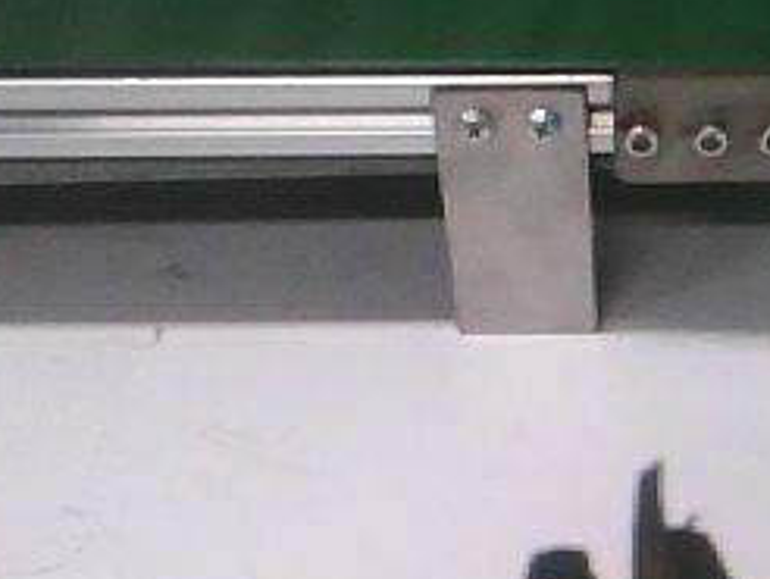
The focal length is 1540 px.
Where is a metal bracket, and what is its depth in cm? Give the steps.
Position in the image: (505, 142)
Edge pixels: (447, 212), (591, 205)
Span in pixels = sqrt((591 - 447)**2 + (212 - 205)**2) = 144 px
True span ~ 3.2 cm
Depth = focal length * true span / span in pixels = 1540 * 3.2 / 144 = 34.2 cm
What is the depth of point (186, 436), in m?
0.343
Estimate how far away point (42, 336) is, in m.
0.372
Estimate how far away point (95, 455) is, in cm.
33.9
